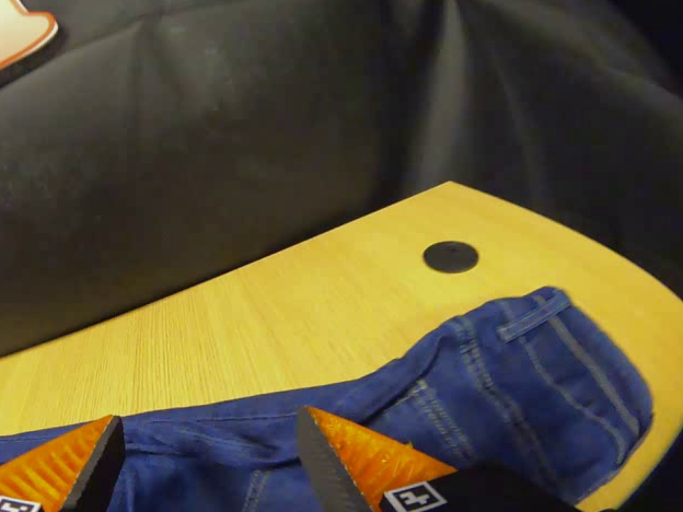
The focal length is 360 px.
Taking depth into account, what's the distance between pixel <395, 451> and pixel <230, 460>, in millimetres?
128

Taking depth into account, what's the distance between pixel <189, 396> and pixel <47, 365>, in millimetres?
217

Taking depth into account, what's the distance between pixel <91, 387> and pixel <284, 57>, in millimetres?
466

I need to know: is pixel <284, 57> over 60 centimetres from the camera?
no

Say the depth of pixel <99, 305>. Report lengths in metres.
0.347

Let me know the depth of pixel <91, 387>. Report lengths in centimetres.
26.0

